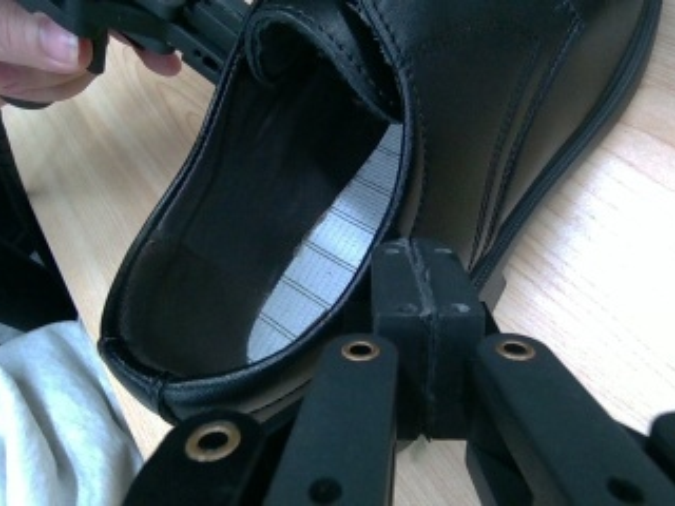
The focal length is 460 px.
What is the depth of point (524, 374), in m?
0.066
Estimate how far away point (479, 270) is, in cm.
15.3
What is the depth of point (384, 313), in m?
0.078
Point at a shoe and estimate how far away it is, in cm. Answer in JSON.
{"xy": [273, 224], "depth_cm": 18.2}
